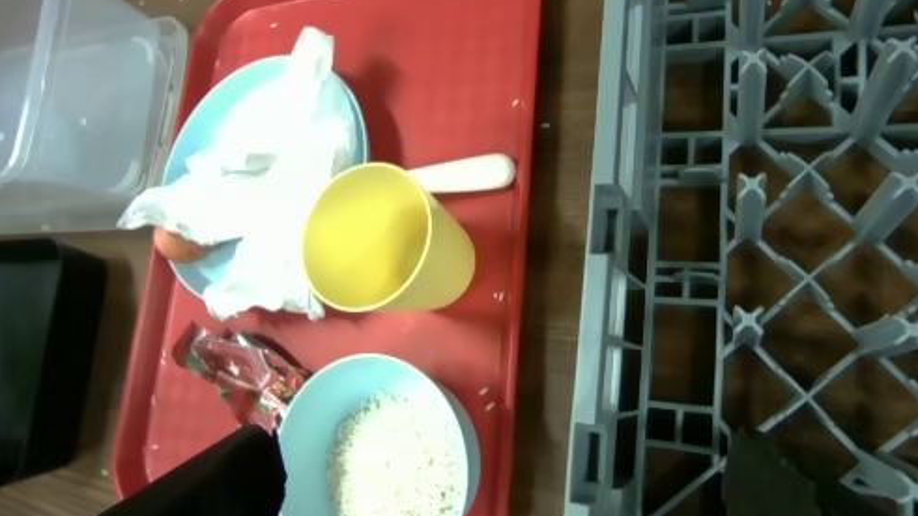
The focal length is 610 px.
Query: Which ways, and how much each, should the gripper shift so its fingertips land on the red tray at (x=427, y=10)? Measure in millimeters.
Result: Left 53 millimetres, then up 39 millimetres, then forward 381 millimetres
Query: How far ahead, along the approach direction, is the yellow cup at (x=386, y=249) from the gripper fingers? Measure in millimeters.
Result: Approx. 252 millimetres
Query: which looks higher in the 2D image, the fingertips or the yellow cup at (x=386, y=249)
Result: The yellow cup at (x=386, y=249)
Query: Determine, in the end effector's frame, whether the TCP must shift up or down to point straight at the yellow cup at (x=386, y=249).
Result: Down
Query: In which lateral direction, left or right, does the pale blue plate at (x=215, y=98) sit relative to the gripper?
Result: Left
